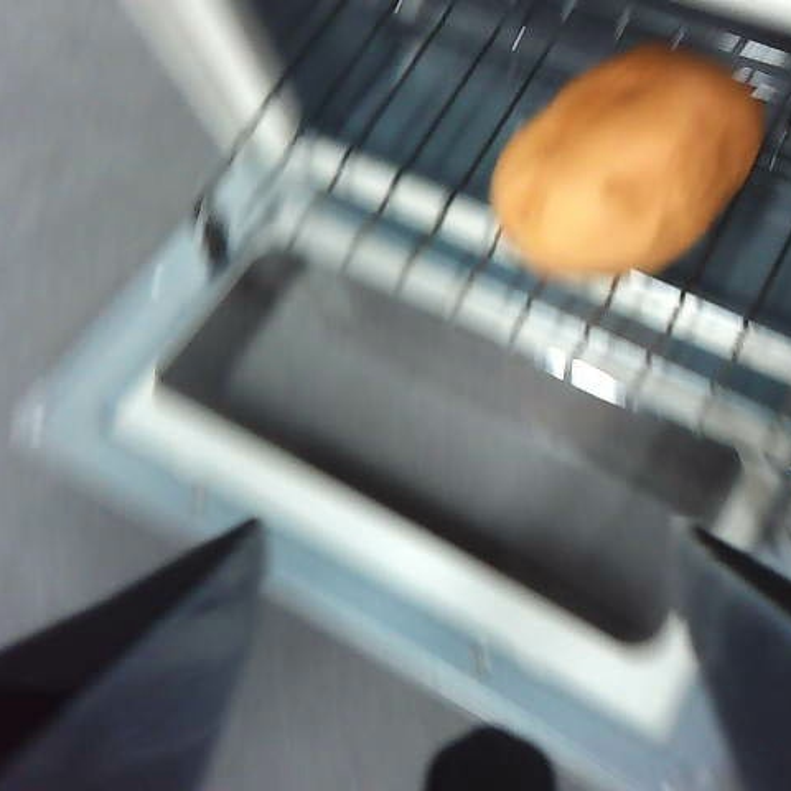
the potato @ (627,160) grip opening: 83 millimetres.
